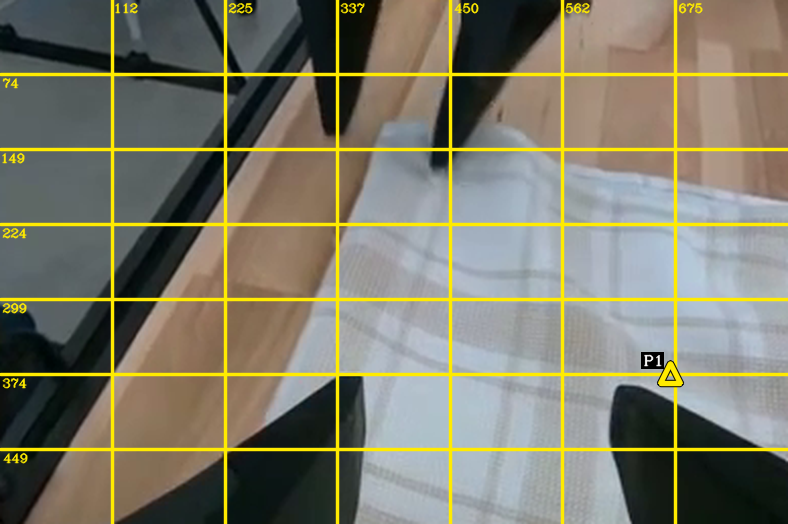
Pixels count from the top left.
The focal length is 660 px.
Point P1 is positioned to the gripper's right.
